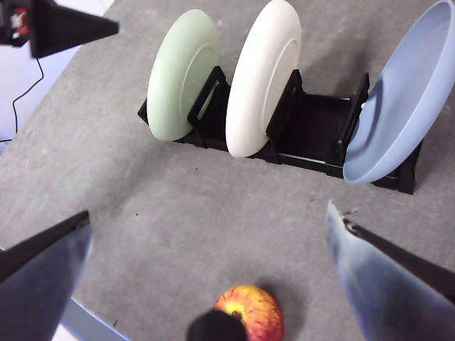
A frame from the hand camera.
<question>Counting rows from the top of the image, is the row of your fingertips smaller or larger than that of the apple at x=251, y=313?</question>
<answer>smaller</answer>
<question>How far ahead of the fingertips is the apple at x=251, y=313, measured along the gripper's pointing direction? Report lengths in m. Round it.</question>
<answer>0.15 m</answer>
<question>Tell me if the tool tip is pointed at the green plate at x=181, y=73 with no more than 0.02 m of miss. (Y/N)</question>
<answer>N</answer>
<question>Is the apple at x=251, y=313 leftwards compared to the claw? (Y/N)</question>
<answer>N</answer>
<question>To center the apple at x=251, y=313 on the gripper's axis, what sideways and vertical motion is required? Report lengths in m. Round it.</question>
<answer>right: 0.04 m, down: 0.20 m</answer>
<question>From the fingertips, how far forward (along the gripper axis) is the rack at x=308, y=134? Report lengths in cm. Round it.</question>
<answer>36 cm</answer>
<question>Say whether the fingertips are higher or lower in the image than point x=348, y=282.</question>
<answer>higher</answer>
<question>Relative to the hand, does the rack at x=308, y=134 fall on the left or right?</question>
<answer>right</answer>
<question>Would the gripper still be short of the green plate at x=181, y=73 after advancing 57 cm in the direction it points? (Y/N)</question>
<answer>N</answer>
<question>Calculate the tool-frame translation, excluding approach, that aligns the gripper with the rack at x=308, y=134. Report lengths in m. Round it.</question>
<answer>right: 0.14 m, down: 0.08 m</answer>
